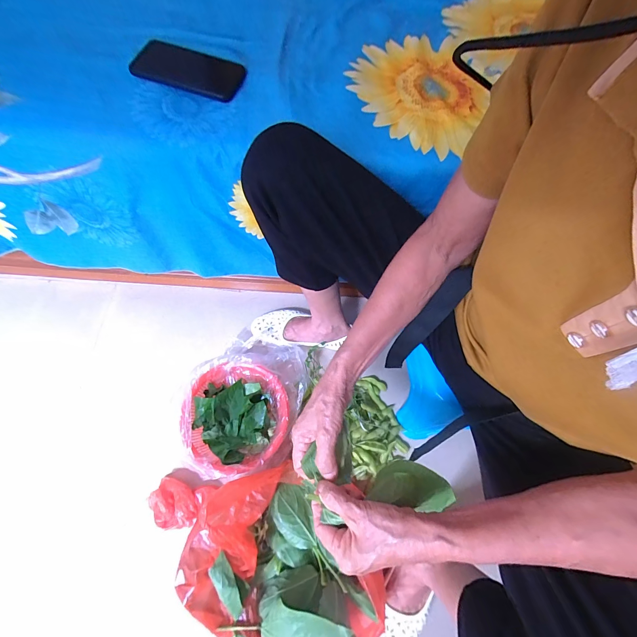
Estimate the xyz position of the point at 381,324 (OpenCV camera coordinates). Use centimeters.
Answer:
(7.3, 0.7, 35.4)

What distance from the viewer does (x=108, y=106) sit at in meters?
0.428

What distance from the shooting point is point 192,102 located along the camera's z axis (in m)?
0.433

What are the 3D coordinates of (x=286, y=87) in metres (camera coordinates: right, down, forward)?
(-0.047, -0.339, 0.449)

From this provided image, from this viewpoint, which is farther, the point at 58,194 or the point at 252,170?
the point at 58,194

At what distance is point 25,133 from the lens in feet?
1.373

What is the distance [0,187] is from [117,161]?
22.0 centimetres

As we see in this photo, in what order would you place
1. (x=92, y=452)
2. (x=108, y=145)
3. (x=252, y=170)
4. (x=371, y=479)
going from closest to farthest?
1. (x=252, y=170)
2. (x=108, y=145)
3. (x=371, y=479)
4. (x=92, y=452)

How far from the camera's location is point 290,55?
0.472 meters

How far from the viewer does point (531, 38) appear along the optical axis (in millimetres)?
158

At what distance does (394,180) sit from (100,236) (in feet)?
1.686

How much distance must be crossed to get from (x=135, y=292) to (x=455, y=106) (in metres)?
0.751

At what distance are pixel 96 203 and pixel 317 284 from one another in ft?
1.221

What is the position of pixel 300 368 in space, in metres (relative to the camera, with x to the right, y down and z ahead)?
(-0.038, 0.103, 0.630)

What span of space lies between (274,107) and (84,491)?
82.8 cm

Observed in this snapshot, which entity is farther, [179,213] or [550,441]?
[179,213]

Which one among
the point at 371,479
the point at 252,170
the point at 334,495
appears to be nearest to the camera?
the point at 334,495

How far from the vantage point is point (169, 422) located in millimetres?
710

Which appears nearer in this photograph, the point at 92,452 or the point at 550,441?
the point at 550,441

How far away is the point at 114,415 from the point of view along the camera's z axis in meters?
0.694

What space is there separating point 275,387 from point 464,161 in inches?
18.10

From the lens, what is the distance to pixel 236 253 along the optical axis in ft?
1.946

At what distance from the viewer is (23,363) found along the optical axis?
68.0 centimetres
